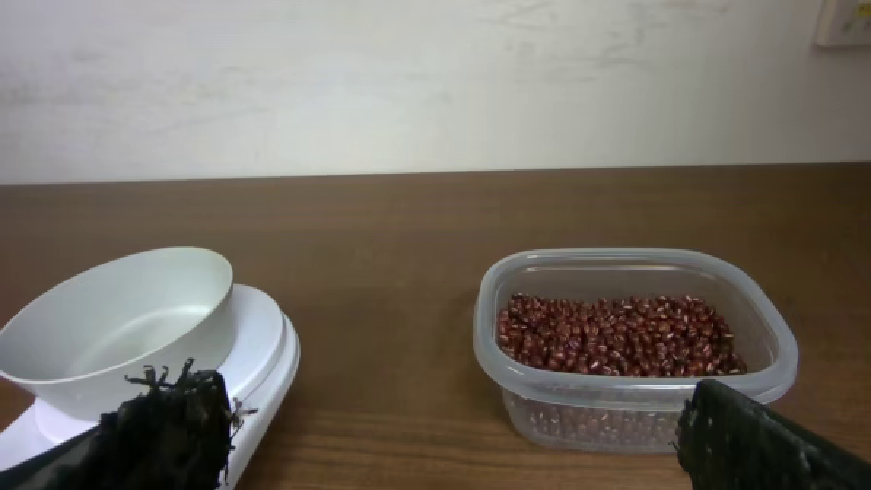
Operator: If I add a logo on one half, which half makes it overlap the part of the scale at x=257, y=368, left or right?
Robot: left
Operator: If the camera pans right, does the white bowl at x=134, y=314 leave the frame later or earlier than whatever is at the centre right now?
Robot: earlier
